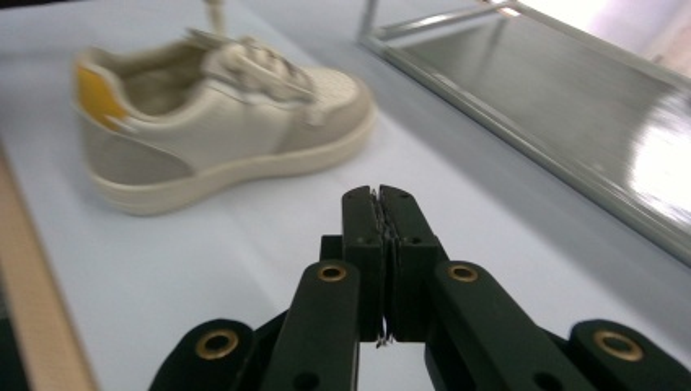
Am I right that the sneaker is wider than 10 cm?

No.

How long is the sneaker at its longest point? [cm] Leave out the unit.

14.7

